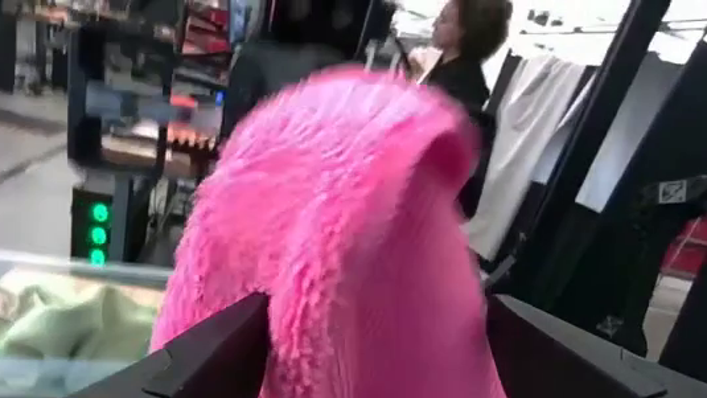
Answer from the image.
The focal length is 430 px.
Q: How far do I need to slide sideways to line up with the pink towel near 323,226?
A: 1.5 cm to the left
